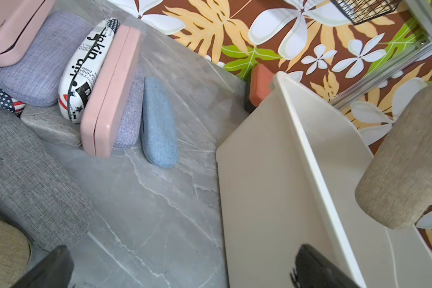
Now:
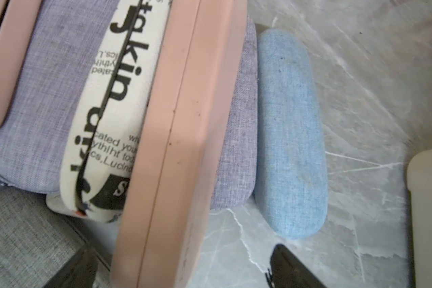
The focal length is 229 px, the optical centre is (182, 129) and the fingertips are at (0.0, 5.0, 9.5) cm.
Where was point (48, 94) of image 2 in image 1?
[46, 57]
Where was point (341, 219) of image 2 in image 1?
[186, 170]
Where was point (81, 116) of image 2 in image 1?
[74, 60]
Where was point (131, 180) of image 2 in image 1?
[94, 86]
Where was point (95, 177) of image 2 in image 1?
[79, 80]
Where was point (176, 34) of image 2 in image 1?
[115, 46]
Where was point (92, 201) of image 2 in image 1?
[76, 90]
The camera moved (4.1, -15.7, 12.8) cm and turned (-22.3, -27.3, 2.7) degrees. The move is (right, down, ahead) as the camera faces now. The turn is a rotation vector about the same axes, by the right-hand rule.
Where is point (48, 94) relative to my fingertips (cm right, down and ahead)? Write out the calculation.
Same point in image 1: (46, 57)
Lens distortion: small
Without the rotation = (46, 57) rotated by (22.3, 27.3, -2.7) degrees = (151, -34)
Shift in y = -34 - 94 = -128 px
Pixels from centre = -34 - 129 = -163 px
Depth = (focal length × move down - pixels from centre × move ahead) / shift = (229 × (-15.7) - (-163) × 12.8) / (-128) = (-3595.3 - (-2086.4)) / (-128) = -1508.9 / (-128) = 11.8 cm
Right of the camera = (x - centre x) × depth / focal length = (48 - 182) × 11.8 / 229 = -6.9 cm
Down from the camera = (y - centre y) × depth / focal length = (94 - 129) × 11.8 / 229 = -1.8 cm
From the fingertips = (right, down, depth) - fingertips = (-6.9, -1.8, 11.8) - (0.0, 5.0, 9.5) = (-6.9, -6.8, 2.3) cm
Between the fingers? no
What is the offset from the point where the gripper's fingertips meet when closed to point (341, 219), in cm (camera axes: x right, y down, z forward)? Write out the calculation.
Same point in image 1: (186, 170)
Lens distortion: small
Without the rotation = (186, 170) rotated by (22.3, 27.3, -2.7) degrees = (307, 74)
Shift in y = 74 - 219 = -145 px
Pixels from centre = 74 - 129 = -55 px
Depth = (focal length × move down - pixels from centre × move ahead) / shift = (229 × (-15.7) - (-55) × 12.8) / (-145) = (-3595.3 - (-704)) / (-145) = -2891.3 / (-145) = 19.9 cm
Right of the camera ≈ 13.8 cm
Down from the camera ≈ 7.4 cm
From the fingertips = (right, down, depth) - fingertips = (13.8, 7.4, 19.9) - (0.0, 5.0, 9.5) = (13.8, 2.4, 10.4) cm
Between the fingers? no
